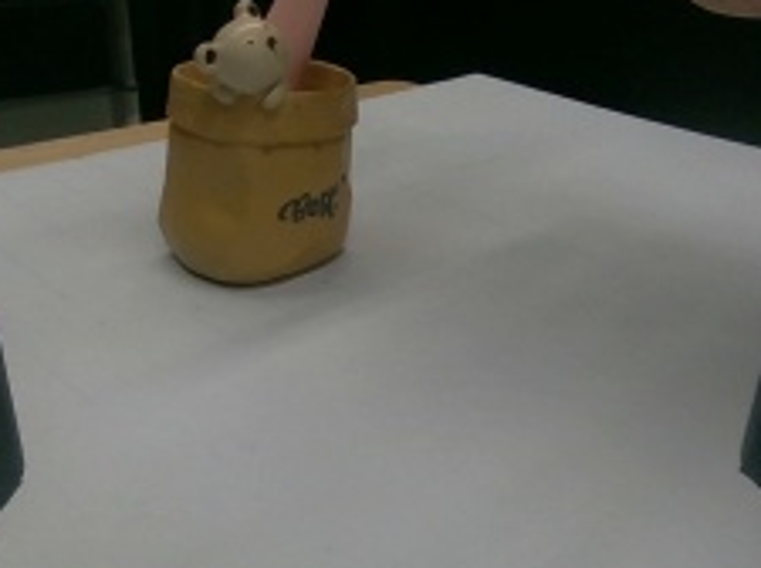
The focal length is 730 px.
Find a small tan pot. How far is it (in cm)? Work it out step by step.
Location: (258, 163)
Edges: (166, 165), (345, 177)
Apparent span = √((345 − 166)² + (177 − 165)²) = 179 px
Real span ≈ 7.2 cm
Depth = focal length × real span / apparent span = 730 × 7.2 / 179 = 29.4 cm
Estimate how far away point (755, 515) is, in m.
0.212
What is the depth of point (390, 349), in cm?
27.2
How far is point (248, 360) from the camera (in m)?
0.260
